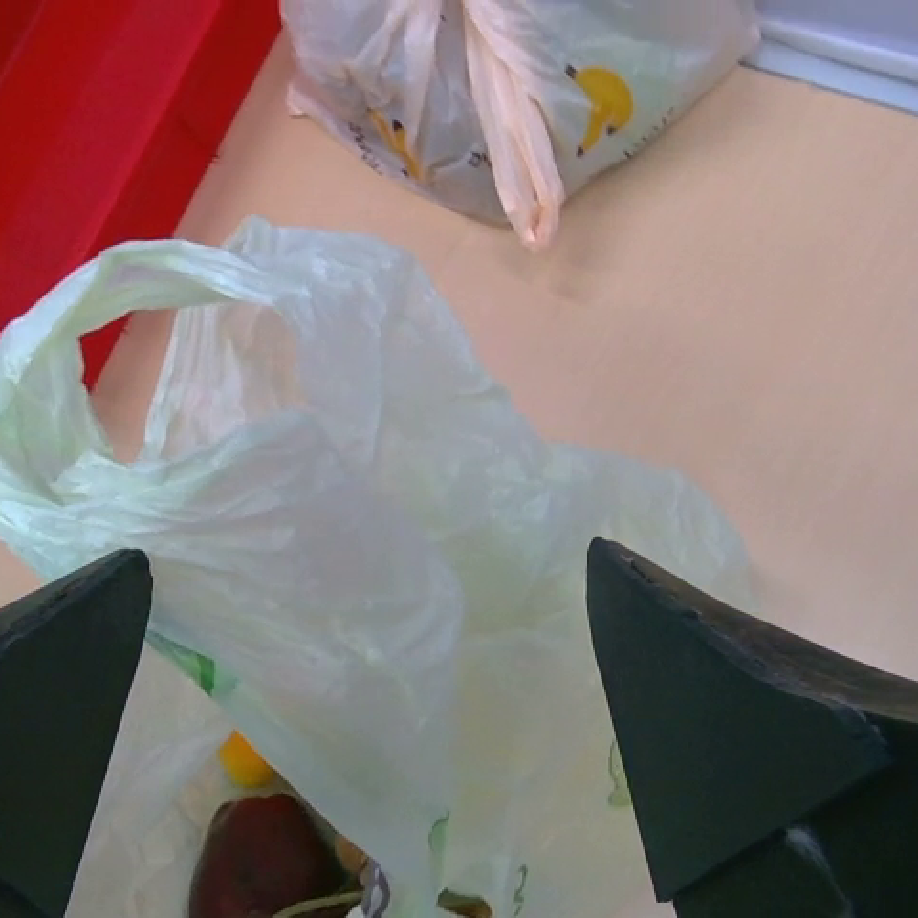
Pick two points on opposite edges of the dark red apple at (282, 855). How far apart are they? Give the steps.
Real span ≈ 6.3 cm
Endpoints: (201, 855), (333, 855)
Span in the image = 333 − 201 = 132 px
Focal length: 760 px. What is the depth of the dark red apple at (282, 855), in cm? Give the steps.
Depth = focal length × real span / span in the image = 760 × 6.3 / 132 = 36.3 cm
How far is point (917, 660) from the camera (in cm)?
35.4
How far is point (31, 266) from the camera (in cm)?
59.5
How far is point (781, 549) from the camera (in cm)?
38.3
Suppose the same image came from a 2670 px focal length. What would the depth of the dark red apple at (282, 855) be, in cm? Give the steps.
Depth = focal length × real span / span in the image = 2670 × 6.3 / 132 = 127.4 cm
